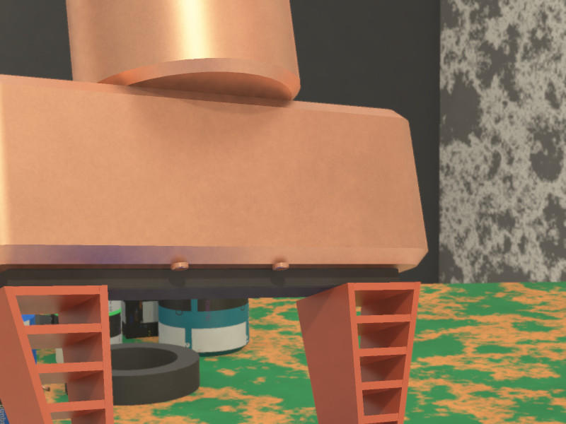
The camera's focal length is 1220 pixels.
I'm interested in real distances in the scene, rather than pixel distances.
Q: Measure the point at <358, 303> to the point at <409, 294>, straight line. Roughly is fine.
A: Around 21 mm.
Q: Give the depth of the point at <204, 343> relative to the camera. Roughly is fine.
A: I'd say 1105 mm.
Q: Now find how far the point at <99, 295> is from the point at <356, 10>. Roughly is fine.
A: Around 4317 mm, point to point.
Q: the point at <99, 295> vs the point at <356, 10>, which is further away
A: Looks like the point at <356, 10>.
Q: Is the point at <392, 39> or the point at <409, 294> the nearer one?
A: The point at <409, 294> is the nearer one.
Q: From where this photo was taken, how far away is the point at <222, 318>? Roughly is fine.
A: Roughly 1107 mm.
